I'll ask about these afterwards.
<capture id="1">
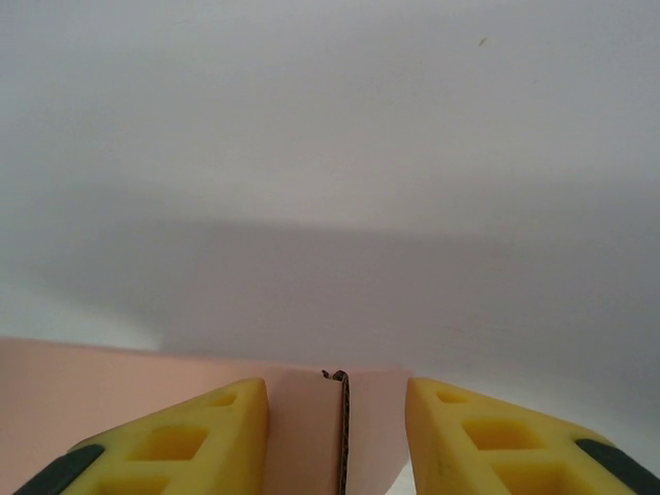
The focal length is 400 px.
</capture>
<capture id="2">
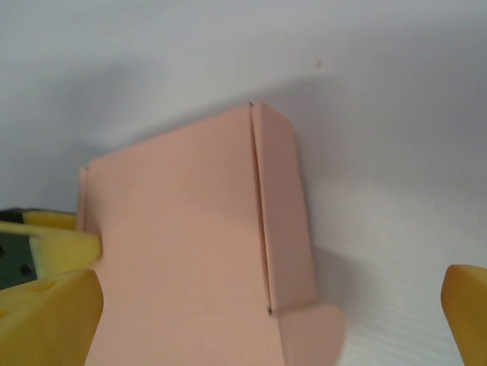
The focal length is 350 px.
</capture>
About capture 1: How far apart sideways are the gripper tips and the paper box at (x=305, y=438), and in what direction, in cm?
Left: 0.7 cm

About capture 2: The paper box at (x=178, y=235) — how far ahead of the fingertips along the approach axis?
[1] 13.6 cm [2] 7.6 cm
[2] 7.6 cm

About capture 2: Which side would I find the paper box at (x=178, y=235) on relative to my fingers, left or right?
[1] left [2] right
[1] left

